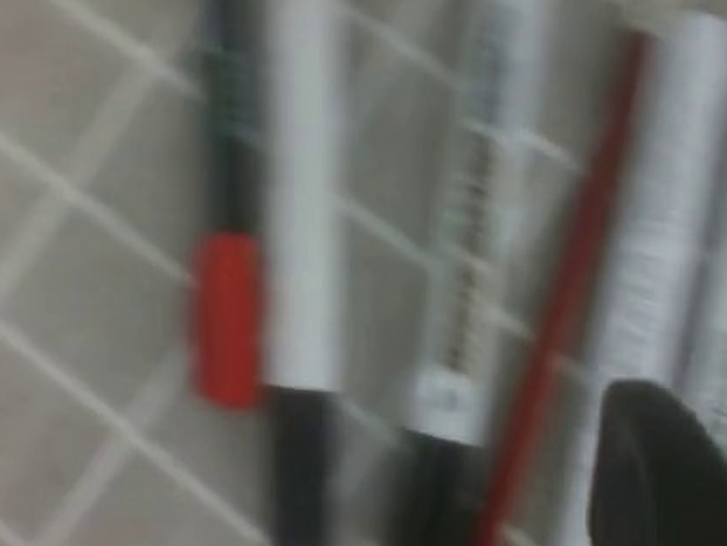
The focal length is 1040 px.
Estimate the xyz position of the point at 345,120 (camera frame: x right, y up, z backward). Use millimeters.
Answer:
(-4, 37, -255)

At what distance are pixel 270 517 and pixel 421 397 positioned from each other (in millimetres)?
46

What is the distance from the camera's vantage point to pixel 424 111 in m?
0.253

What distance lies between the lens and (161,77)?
25.9 cm

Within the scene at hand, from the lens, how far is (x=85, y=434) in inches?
9.95

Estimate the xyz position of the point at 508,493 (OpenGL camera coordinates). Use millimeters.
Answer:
(33, -50, -242)

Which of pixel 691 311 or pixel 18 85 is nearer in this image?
pixel 691 311

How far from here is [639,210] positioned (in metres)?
0.243

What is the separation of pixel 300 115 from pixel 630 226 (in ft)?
0.262

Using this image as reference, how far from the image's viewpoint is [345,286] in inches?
9.87

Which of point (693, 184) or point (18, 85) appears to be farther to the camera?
point (18, 85)

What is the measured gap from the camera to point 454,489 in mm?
238

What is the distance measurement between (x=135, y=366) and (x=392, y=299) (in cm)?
6.5

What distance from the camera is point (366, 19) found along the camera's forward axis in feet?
0.842

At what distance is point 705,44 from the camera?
9.57 inches

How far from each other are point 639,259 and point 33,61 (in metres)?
0.155

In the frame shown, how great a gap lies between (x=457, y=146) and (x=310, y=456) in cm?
8.1

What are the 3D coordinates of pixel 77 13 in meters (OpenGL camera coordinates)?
(-0.072, 0.066, -0.262)

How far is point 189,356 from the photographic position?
9.92 inches

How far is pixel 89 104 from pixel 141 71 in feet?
0.051
